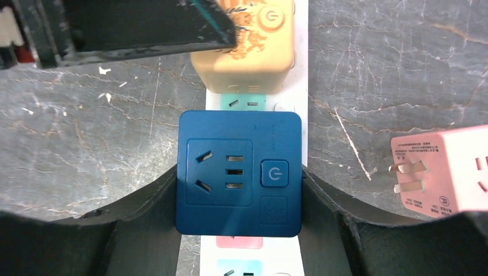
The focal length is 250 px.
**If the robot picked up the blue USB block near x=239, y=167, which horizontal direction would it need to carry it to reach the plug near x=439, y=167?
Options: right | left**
right

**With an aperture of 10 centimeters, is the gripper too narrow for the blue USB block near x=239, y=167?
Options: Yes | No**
No

